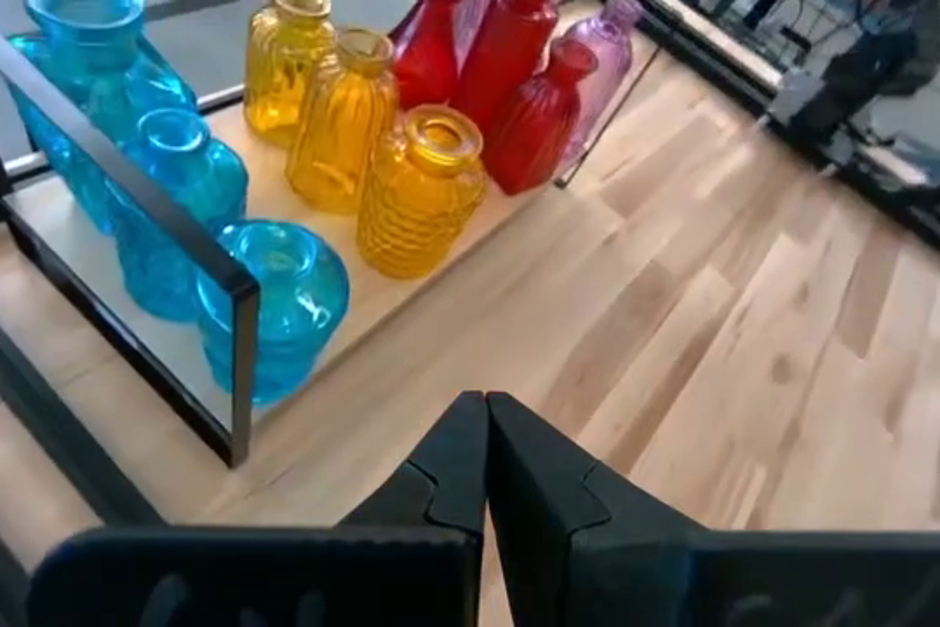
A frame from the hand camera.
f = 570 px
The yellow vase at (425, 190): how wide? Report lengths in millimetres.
62 millimetres
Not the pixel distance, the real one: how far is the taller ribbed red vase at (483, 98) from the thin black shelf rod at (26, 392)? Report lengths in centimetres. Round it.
35 centimetres
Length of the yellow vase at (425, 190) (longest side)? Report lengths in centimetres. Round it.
11 centimetres
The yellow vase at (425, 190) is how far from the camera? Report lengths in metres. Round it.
0.31 metres
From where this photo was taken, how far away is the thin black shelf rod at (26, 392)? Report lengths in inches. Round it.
11 inches
